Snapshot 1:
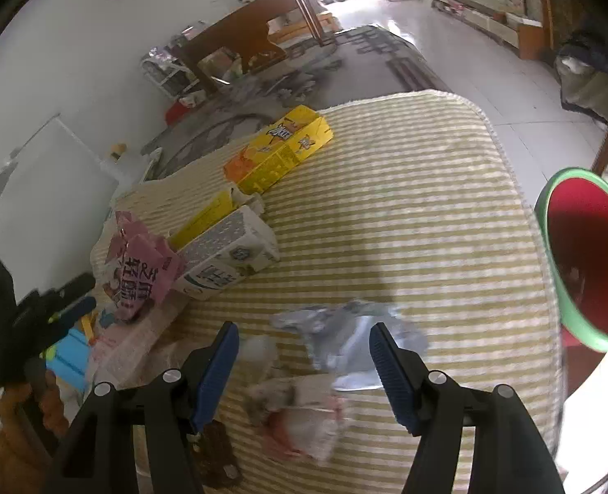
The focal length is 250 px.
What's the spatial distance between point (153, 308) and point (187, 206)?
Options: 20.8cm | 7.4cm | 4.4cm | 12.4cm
20.8cm
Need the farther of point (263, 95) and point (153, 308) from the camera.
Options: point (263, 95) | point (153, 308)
point (263, 95)
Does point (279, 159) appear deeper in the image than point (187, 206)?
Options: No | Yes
No
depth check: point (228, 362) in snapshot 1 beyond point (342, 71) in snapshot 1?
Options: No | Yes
No
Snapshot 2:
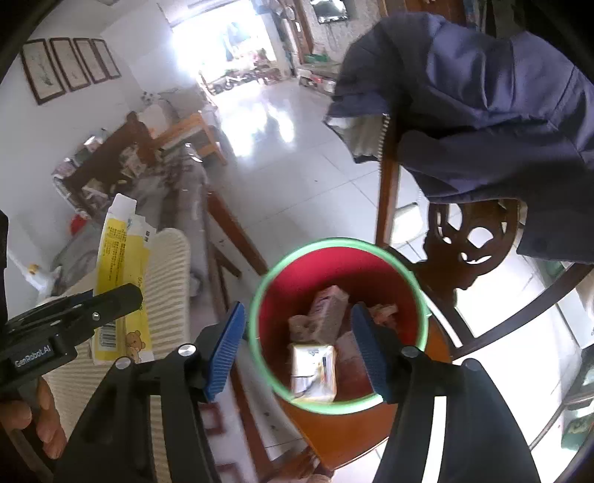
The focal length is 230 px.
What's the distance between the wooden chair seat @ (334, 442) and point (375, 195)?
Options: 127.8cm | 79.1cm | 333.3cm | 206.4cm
127.8cm
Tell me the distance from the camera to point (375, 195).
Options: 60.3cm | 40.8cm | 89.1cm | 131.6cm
131.6cm
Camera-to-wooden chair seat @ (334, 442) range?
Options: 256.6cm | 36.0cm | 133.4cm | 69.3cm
36.0cm
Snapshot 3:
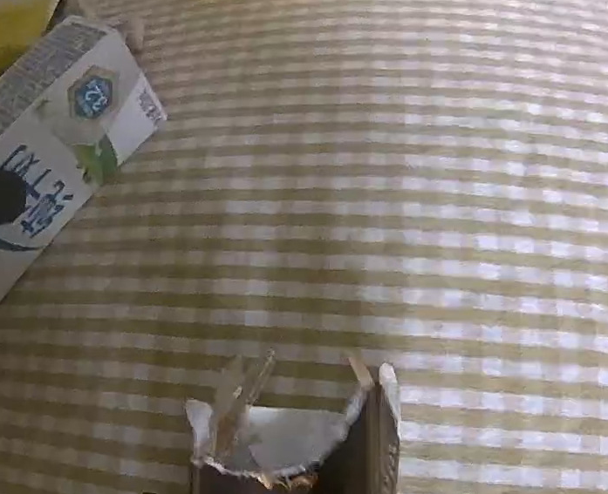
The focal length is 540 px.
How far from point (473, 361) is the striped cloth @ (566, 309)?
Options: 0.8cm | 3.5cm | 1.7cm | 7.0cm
3.5cm
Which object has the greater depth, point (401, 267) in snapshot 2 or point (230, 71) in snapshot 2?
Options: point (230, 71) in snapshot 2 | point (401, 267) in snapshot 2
point (230, 71) in snapshot 2
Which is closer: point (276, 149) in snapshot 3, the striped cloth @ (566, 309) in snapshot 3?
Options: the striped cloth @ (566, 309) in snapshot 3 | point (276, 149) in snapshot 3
the striped cloth @ (566, 309) in snapshot 3
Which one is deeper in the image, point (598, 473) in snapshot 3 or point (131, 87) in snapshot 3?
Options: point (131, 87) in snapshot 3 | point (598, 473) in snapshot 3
point (131, 87) in snapshot 3
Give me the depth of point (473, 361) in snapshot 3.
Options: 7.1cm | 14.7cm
14.7cm
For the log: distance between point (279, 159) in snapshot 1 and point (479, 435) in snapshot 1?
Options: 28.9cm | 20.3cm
28.9cm
